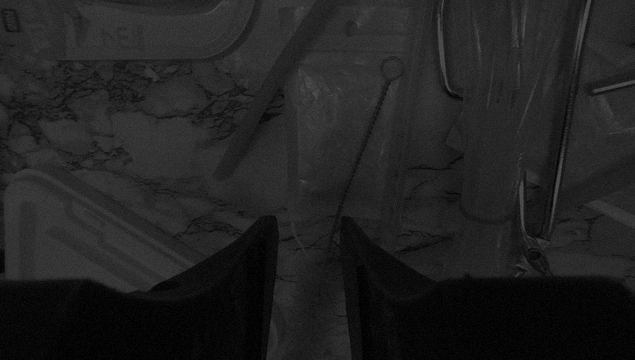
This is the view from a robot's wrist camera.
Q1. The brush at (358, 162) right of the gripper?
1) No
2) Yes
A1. 2

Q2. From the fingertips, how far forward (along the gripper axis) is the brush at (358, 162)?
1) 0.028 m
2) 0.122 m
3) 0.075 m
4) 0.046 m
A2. 1

